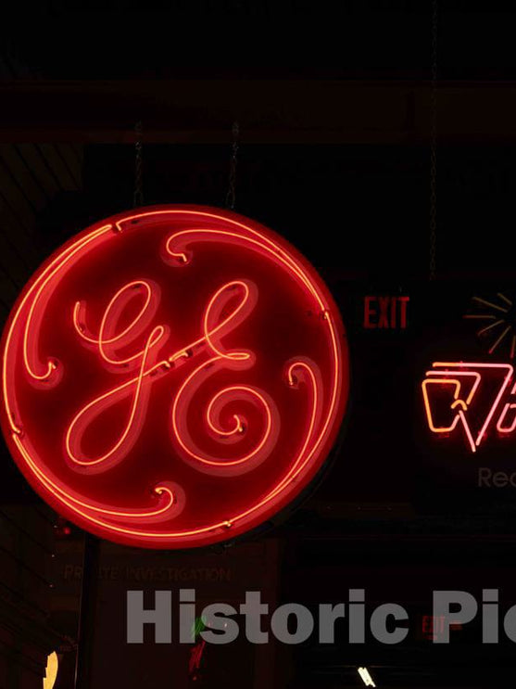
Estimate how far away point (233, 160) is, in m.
5.645
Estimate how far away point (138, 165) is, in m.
5.508
